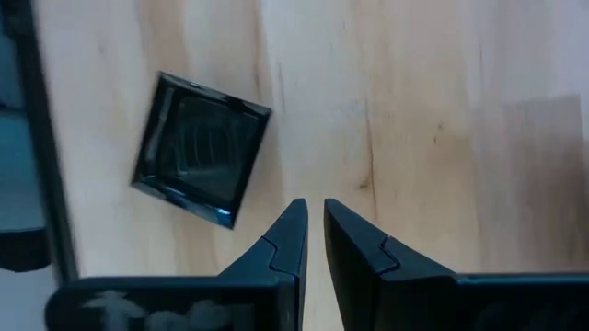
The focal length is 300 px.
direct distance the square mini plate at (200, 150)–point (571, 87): 17.2cm.
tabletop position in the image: (442, 109)
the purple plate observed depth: Purple plate not found.
